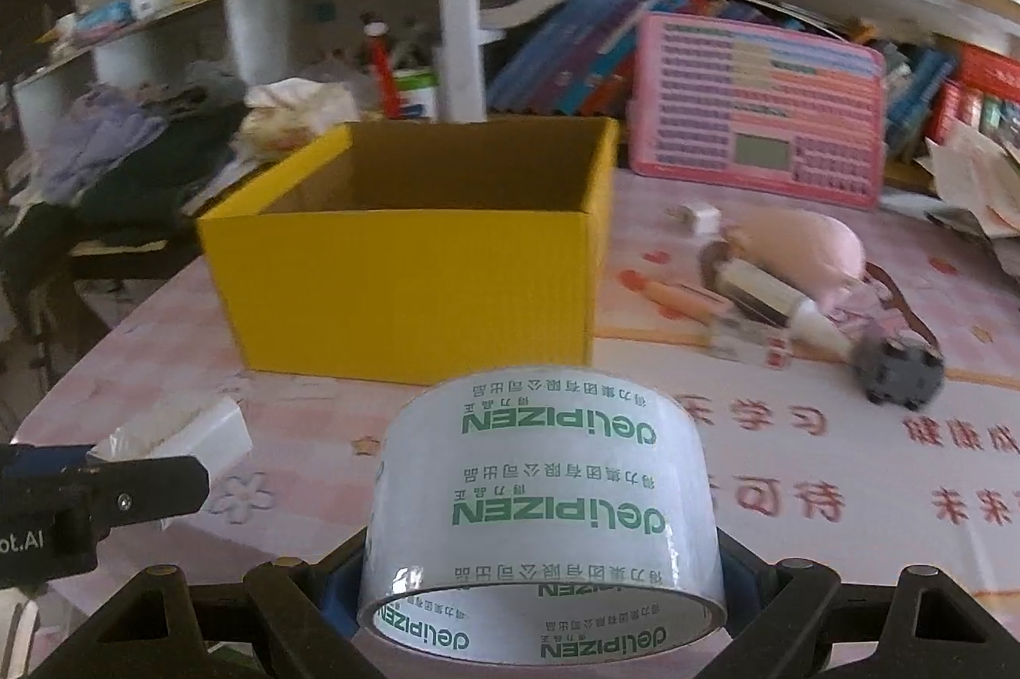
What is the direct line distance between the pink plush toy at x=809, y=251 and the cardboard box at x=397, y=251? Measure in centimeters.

28.6 cm

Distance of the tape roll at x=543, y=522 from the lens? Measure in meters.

0.088 m

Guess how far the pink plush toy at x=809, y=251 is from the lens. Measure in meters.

0.378 m

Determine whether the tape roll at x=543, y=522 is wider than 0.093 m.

Nope

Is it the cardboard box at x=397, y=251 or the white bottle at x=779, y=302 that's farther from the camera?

The white bottle

